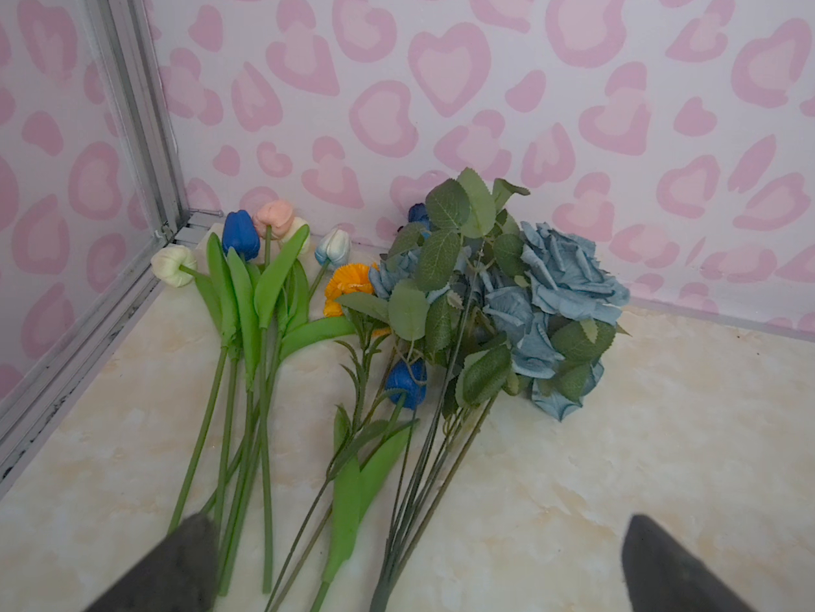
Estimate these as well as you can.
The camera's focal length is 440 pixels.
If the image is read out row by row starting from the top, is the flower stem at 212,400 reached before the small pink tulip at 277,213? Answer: No
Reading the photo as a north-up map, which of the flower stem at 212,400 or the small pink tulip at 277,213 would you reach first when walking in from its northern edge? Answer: The small pink tulip
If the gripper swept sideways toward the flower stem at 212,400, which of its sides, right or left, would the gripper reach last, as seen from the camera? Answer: Left
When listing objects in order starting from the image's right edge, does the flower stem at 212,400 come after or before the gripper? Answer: After
